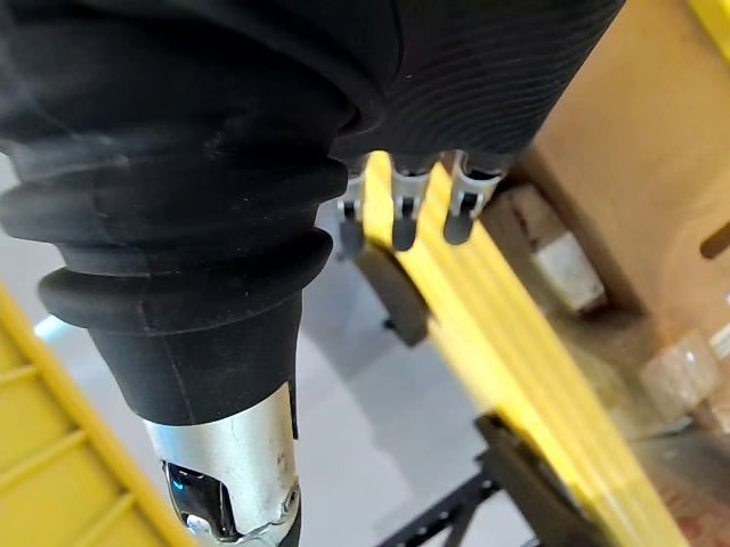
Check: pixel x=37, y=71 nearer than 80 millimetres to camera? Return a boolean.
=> True
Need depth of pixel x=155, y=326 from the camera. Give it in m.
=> About 0.05 metres.
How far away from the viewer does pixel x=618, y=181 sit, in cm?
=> About 46 centimetres.
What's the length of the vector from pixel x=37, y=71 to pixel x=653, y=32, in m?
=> About 0.65 metres.
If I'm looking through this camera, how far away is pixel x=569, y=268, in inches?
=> About 18 inches.
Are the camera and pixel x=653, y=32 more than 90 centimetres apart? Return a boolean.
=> False
